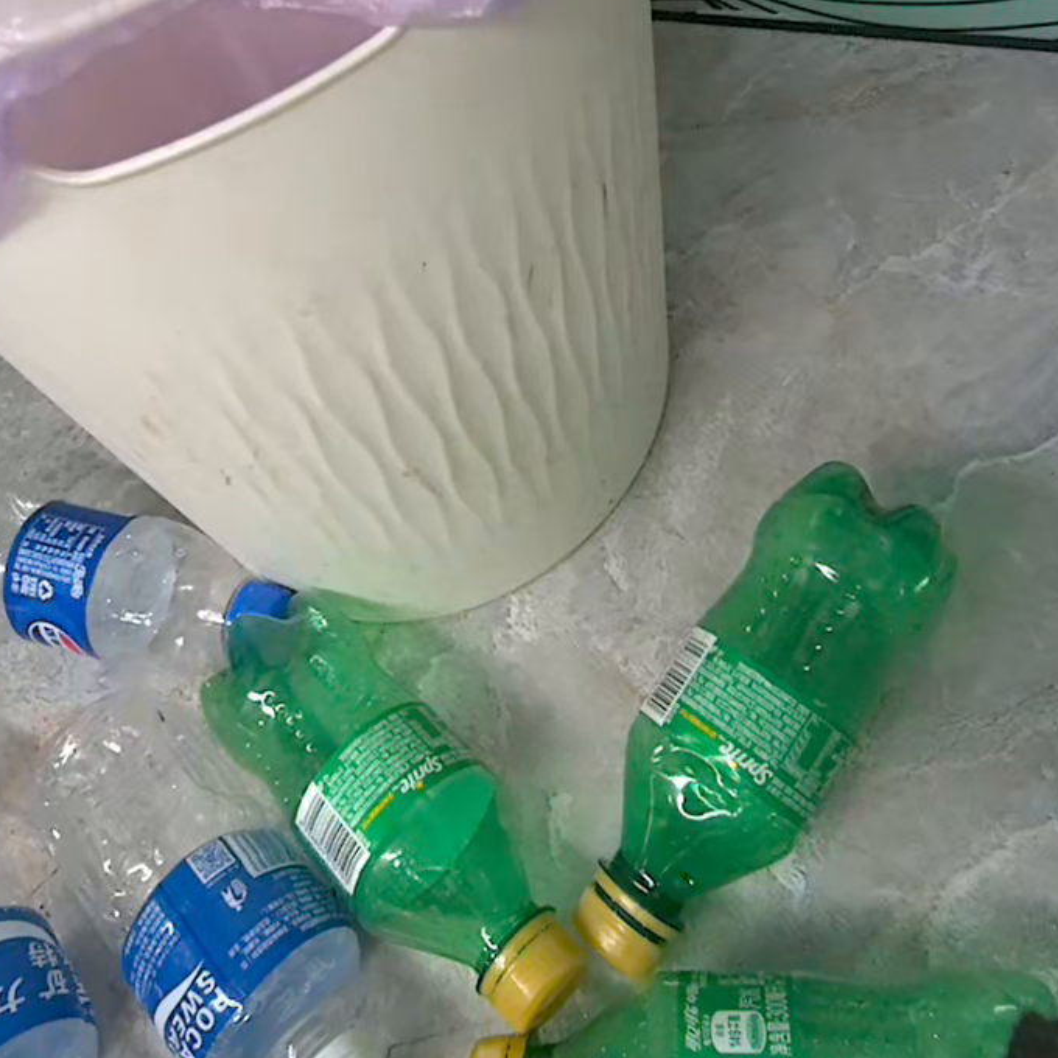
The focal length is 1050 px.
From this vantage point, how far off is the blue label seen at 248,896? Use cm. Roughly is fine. Approximately 32 centimetres
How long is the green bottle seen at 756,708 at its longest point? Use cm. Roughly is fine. Approximately 15 centimetres
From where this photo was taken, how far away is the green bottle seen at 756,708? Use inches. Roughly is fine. Approximately 12 inches
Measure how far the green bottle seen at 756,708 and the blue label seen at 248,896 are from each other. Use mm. Approximately 164 millimetres
